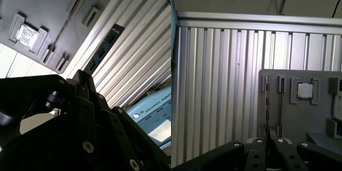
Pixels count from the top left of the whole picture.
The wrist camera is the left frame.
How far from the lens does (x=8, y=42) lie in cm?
27.9

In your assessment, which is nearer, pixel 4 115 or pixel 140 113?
pixel 4 115

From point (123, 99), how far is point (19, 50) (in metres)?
0.290

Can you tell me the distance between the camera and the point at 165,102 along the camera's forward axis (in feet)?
1.196

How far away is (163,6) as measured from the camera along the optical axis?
0.283m

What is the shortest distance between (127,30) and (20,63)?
0.804ft

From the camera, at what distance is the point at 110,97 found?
38.7 centimetres

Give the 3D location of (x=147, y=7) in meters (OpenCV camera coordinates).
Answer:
(0.122, -0.152, 0.281)

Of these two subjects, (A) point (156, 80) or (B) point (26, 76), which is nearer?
(B) point (26, 76)

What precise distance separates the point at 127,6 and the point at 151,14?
53 millimetres

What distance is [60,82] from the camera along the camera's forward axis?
0.106m

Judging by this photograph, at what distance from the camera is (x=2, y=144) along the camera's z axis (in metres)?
0.061

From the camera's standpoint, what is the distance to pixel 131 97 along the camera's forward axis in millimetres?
394

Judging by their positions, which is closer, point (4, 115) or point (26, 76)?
point (4, 115)

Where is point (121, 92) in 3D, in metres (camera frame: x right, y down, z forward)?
(0.095, 0.018, 0.381)

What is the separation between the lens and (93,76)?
0.346 meters

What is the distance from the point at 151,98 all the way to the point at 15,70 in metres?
0.334
